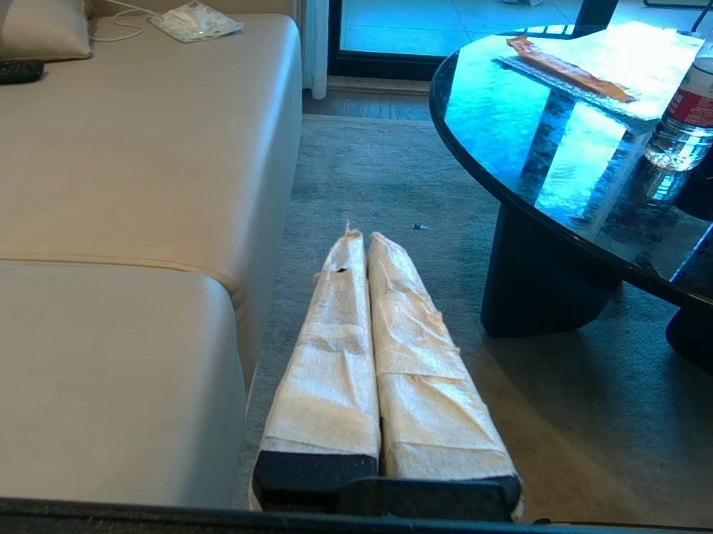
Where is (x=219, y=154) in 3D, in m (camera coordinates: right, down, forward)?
(-0.179, -0.145, 0.610)

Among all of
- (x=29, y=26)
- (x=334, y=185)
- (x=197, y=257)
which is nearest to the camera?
(x=197, y=257)

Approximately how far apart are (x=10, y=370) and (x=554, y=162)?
2.087 ft

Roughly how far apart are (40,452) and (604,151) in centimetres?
71.5

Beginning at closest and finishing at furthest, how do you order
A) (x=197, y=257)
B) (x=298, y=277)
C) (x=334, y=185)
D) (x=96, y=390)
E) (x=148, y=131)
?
(x=96, y=390) → (x=197, y=257) → (x=148, y=131) → (x=298, y=277) → (x=334, y=185)

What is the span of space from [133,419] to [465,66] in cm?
79.0

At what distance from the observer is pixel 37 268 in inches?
17.31

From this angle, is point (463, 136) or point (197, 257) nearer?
point (197, 257)

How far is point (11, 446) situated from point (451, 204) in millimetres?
1146

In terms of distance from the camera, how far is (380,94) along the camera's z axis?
1.787 m

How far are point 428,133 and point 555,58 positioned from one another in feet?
2.320

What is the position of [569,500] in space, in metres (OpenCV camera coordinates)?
(0.324, 0.359, 0.754)

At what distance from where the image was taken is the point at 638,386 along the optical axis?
0.925 metres

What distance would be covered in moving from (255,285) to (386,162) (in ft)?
3.164

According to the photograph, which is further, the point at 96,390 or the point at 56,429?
the point at 96,390

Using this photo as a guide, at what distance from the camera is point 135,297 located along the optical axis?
420 mm

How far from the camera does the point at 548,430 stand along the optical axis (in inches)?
32.96

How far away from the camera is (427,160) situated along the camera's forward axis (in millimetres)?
1465

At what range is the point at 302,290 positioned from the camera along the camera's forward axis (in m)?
1.018

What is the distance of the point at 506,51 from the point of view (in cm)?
91.7

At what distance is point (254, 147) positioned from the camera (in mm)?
637

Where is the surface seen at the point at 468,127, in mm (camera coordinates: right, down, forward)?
(156, -199, 700)
